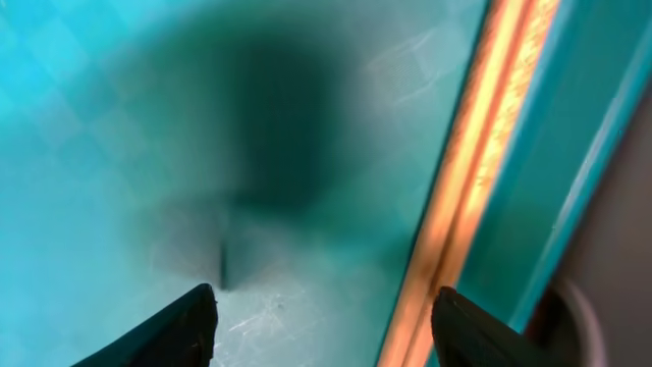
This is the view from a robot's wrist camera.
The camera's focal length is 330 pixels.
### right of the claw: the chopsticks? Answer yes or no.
Yes.

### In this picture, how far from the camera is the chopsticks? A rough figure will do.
9 cm.

